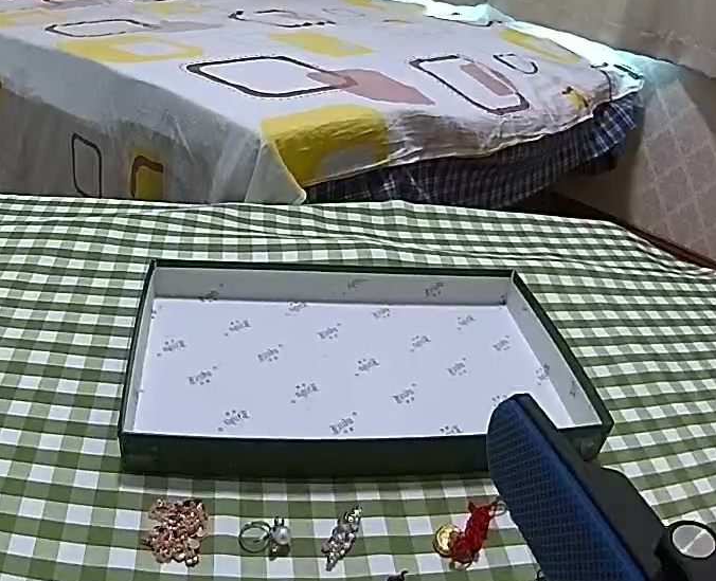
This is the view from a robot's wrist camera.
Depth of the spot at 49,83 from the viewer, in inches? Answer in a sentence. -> The spot at 49,83 is at a depth of 40.9 in.
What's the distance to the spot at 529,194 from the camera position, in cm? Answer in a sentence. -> The estimated depth of the spot at 529,194 from the camera is 143.2 cm.
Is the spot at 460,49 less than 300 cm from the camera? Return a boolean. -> true
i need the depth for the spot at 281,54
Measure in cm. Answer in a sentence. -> Relative to the camera, the spot at 281,54 sits at a depth of 113.8 cm.
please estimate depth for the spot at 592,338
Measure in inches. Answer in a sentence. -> The distance from the camera to the spot at 592,338 is 23.3 in.
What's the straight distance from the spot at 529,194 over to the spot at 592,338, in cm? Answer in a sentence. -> Going straight from the spot at 529,194 to the spot at 592,338 covers 89.2 cm.
